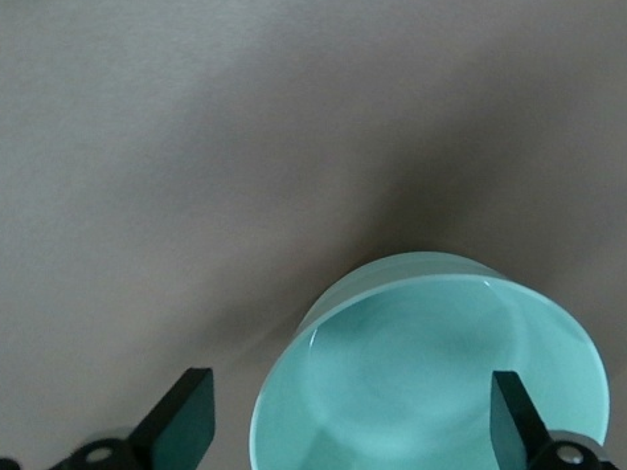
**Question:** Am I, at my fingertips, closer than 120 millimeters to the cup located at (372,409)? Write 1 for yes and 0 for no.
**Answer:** 1

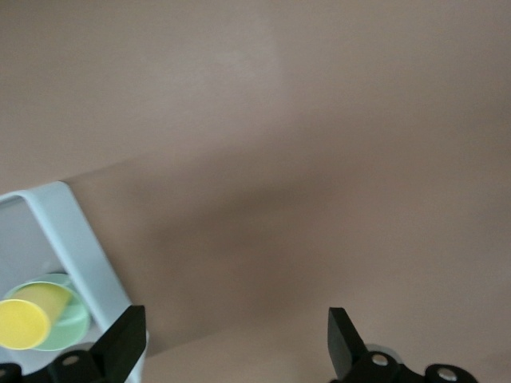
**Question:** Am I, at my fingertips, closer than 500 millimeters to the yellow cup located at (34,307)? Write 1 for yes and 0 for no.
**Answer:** 1

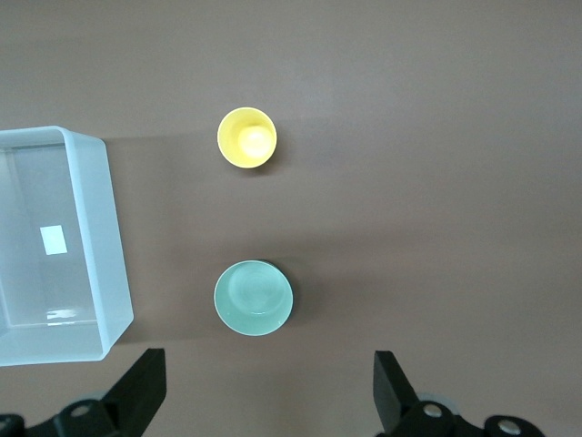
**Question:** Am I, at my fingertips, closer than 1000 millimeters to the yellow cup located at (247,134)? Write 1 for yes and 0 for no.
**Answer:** 1

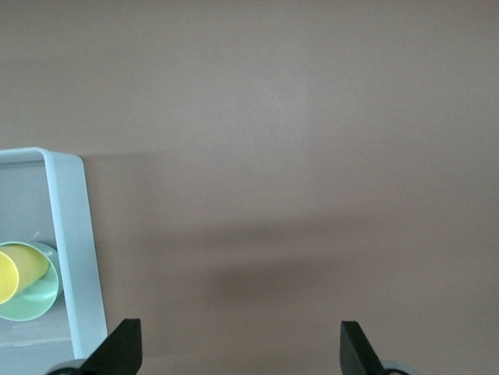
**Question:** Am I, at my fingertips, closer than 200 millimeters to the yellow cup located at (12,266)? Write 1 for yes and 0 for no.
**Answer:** 0

